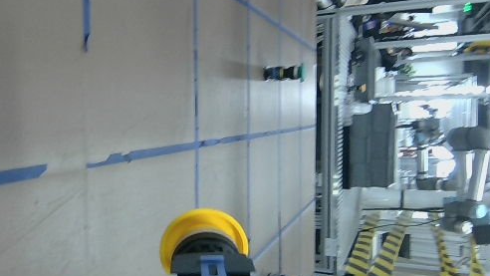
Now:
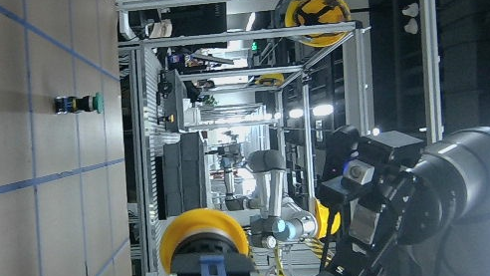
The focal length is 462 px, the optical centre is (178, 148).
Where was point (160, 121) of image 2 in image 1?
[351, 90]
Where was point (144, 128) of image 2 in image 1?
[334, 96]
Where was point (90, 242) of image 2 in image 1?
[283, 195]
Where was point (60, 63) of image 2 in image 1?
[270, 36]
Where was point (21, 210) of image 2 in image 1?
[238, 158]
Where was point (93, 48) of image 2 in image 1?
[295, 21]
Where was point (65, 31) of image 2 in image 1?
[275, 8]
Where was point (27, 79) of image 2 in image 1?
[247, 51]
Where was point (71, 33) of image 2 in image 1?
[279, 9]
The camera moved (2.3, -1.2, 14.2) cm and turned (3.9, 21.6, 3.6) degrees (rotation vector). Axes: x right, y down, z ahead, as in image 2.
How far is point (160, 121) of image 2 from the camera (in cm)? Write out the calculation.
Match in image 1: (351, 90)
Lens distortion: small
Corrected for the turn = (351, 90) rotated by (-3.9, -21.6, -3.6) degrees = (166, 120)
Parallax in x = 166 − 160 = 6 px, too small to triangulate
Depth ≈ 241.1 cm
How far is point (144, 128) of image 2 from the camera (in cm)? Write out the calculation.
Match in image 1: (334, 96)
Lens distortion: small
Corrected for the turn = (334, 96) rotated by (-3.9, -21.6, -3.6) degrees = (152, 126)
Parallax in x = 152 − 144 = 8 px, too small to triangulate
Depth ≈ 200.0 cm
